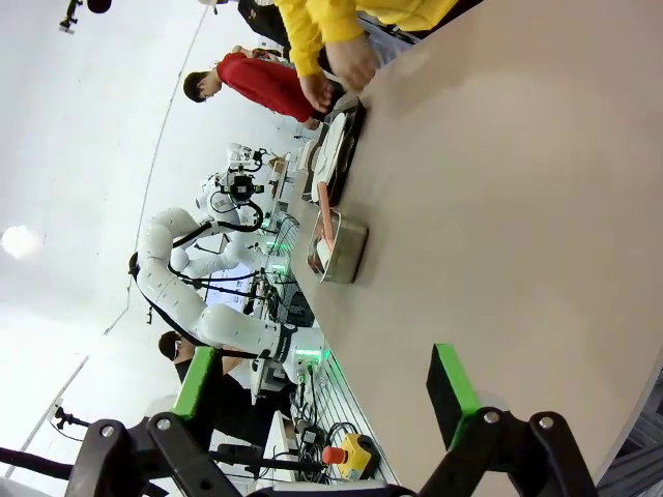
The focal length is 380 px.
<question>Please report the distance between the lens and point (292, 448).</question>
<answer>about 1140 mm</answer>
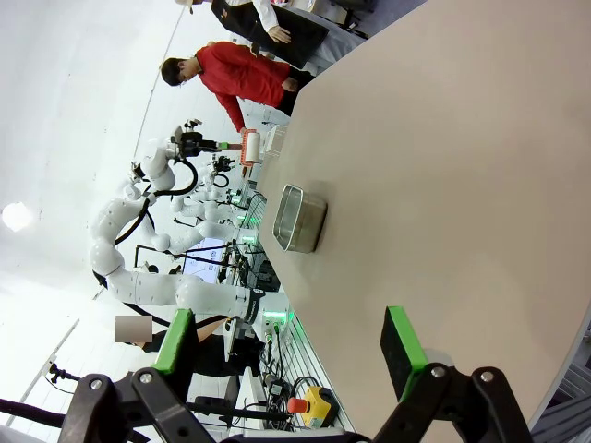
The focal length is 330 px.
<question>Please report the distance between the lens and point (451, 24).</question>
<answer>about 353 mm</answer>
